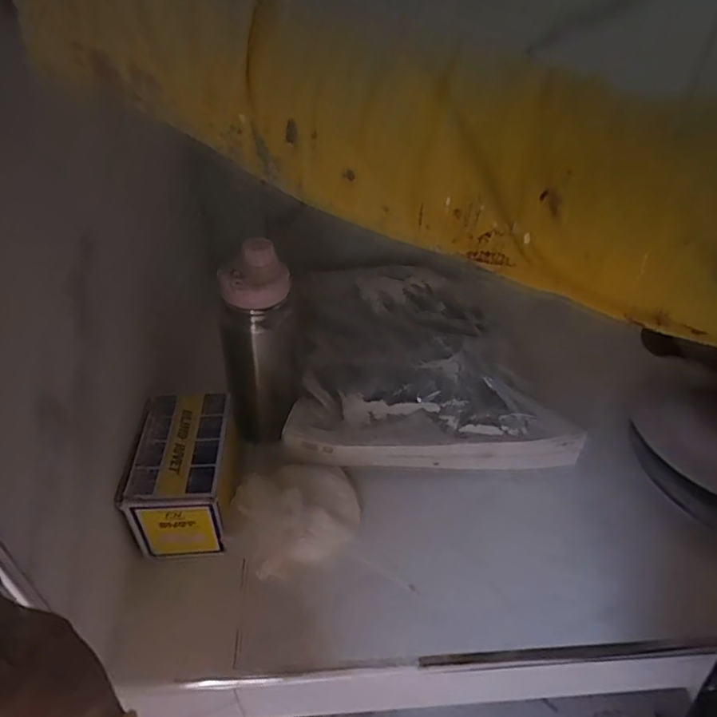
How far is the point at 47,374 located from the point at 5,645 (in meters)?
0.171

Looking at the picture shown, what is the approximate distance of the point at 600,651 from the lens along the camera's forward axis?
478 mm

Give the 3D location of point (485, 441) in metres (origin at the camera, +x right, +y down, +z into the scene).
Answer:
(0.138, 0.090, 0.569)

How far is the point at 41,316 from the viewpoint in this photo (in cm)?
34.3

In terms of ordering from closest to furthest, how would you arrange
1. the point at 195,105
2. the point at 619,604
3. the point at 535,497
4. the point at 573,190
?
1. the point at 573,190
2. the point at 195,105
3. the point at 619,604
4. the point at 535,497

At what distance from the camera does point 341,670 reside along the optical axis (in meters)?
0.450

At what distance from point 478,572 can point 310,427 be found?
227mm

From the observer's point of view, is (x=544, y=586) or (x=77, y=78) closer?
(x=77, y=78)

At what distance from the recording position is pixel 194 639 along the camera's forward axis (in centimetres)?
44.7

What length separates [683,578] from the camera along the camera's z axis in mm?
528

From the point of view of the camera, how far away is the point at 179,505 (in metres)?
0.458

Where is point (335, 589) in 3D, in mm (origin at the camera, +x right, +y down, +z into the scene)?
(-21, 218, 491)

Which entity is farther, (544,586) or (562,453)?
(562,453)

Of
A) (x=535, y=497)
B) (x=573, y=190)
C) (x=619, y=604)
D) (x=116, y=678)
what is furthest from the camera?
(x=535, y=497)

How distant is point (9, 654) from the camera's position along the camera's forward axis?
0.749ft

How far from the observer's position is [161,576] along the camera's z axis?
1.525 feet

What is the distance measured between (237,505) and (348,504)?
0.113m

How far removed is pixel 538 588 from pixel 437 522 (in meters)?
0.117

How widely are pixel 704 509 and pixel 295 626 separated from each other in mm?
456

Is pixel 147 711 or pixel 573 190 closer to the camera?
pixel 573 190

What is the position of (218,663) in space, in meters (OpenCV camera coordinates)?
(-0.119, 0.258, 0.441)

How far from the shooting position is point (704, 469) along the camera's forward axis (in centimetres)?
59.9

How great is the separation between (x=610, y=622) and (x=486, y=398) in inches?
9.67
